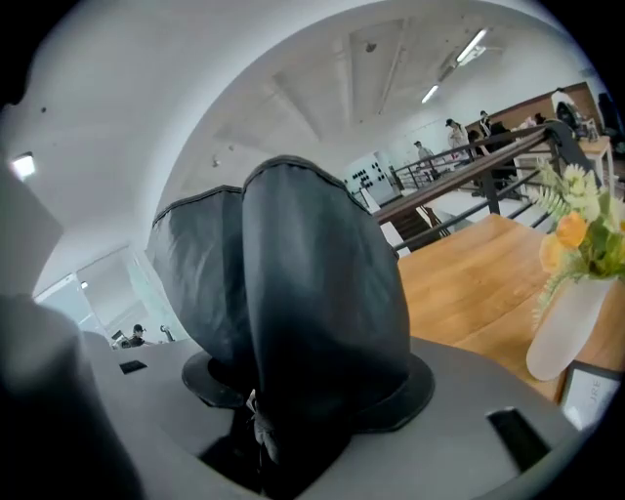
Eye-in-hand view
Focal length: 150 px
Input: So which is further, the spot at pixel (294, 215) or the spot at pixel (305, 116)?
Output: the spot at pixel (305, 116)
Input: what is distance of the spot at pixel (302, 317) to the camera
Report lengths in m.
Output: 0.089 m
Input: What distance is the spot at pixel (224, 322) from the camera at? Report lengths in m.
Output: 0.103 m
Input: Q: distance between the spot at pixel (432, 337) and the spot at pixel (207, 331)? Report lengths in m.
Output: 0.464 m
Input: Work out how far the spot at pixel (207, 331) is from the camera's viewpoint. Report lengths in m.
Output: 0.102 m
